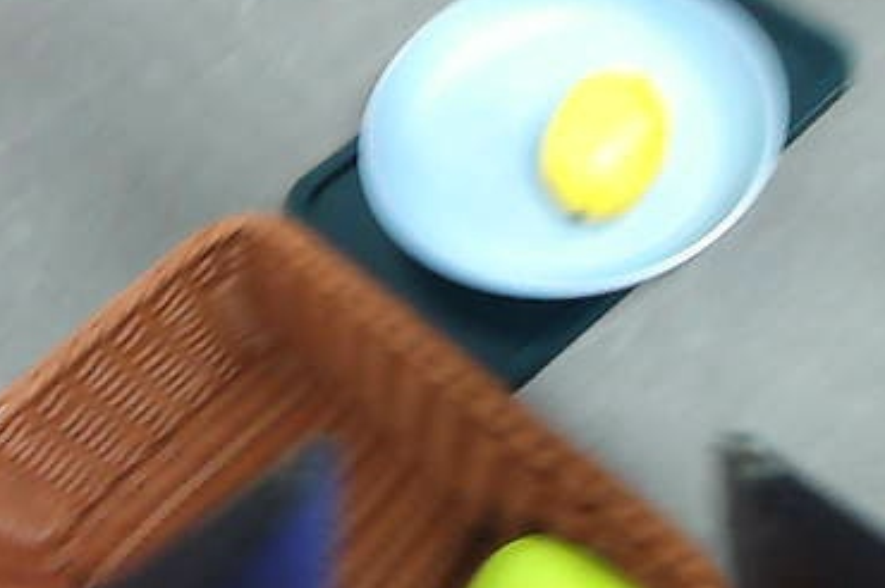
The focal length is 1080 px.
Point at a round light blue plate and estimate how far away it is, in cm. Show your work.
Pixel: (465, 101)
Edge pixels: (360, 160), (787, 99)
Span in the image = sqrt((787 - 360)**2 + (160 - 99)**2) = 431 px
True span ~ 20.9 cm
Distance = focal length * true span / span in the image = 1080 * 20.9 / 431 = 52.4 cm
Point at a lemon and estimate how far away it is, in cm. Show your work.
Pixel: (608, 132)
Edge pixels: (572, 210), (639, 76)
Span in the image = sqrt((639 - 572)**2 + (210 - 76)**2) = 150 px
True span ~ 7.1 cm
Distance = focal length * true span / span in the image = 1080 * 7.1 / 150 = 51.1 cm
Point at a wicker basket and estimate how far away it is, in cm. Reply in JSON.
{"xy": [252, 345], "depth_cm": 49.7}
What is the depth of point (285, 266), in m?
0.462
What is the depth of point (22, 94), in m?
0.628
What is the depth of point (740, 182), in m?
0.502
